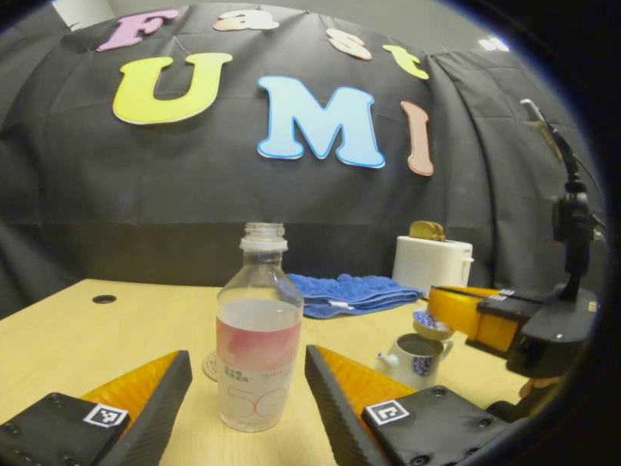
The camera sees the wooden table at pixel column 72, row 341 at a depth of 19 centimetres.
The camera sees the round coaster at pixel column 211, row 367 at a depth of 25 centimetres.
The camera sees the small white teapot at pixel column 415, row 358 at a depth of 20 centimetres.
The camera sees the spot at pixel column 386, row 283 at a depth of 62 centimetres.
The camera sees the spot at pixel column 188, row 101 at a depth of 50 centimetres.
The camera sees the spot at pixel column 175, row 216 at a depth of 51 centimetres.
